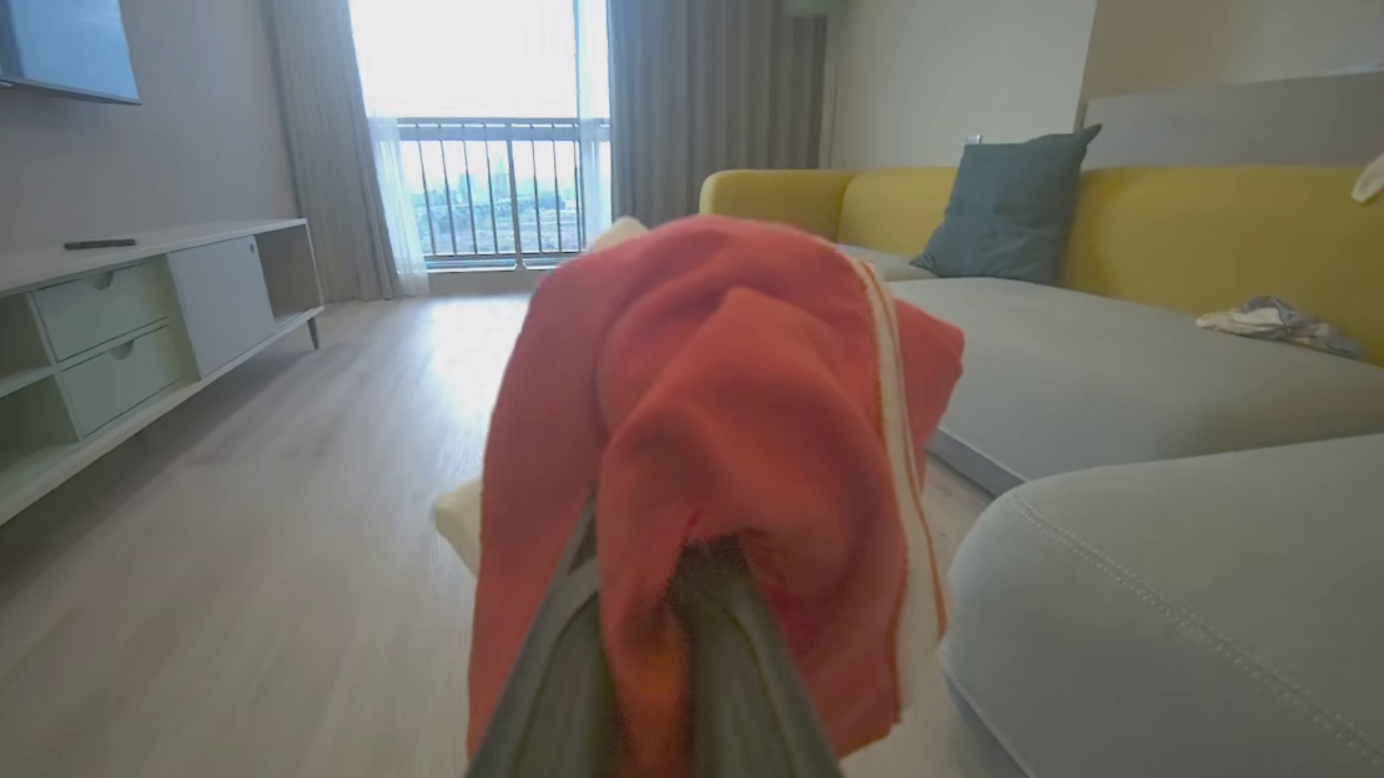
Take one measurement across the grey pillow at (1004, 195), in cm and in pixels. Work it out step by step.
True size ≈ 36.1 cm
Edge pixels: (955, 182), (1072, 215)
Size in pixels = √((1072 - 955)² + (215 - 182)²) = 122 px
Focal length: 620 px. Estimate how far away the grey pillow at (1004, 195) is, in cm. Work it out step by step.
Depth = focal length · true size / size in pixels = 620 · 36.1 / 122 = 183.5 cm
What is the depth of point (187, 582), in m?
1.023
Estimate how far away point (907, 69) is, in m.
2.713
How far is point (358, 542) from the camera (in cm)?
113.8
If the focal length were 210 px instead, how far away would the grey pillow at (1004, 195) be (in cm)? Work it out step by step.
Depth = focal length · true size / size in pixels = 210 · 36.1 / 122 = 62.1 cm
